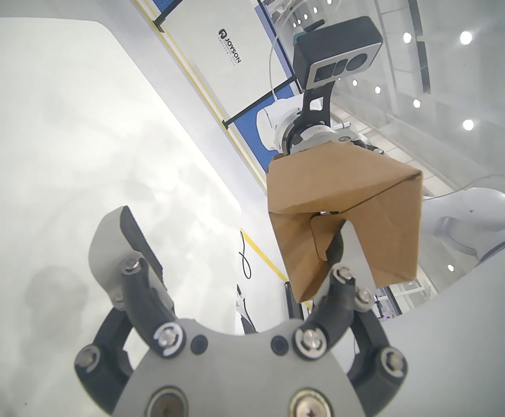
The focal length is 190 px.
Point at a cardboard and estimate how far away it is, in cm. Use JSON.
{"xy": [376, 191], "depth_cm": 9.8}
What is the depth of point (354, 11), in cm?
365.8
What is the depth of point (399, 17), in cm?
306.7
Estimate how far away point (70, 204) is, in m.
0.210
